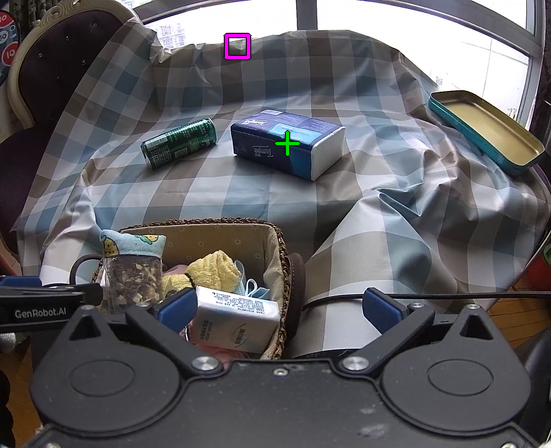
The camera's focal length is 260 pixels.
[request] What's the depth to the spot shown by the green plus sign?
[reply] 13.5 in.
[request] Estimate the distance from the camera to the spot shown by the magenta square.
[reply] 23.2 in.
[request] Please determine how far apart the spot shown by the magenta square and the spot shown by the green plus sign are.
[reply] 19.0 in.
